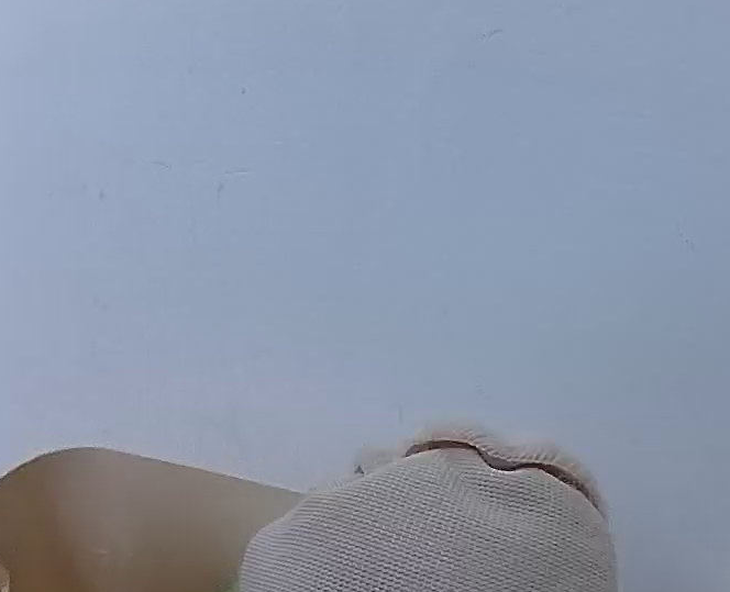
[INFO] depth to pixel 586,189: 288 millimeters
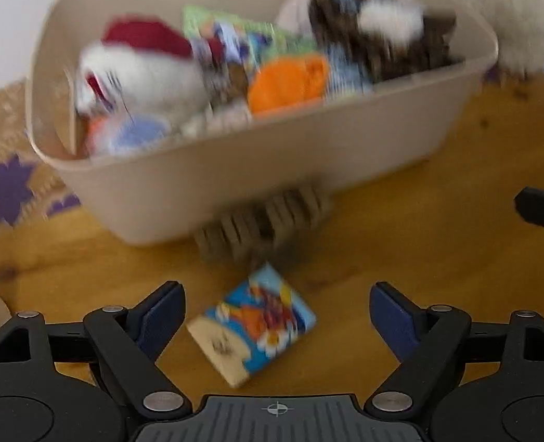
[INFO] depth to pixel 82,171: 167 millimeters
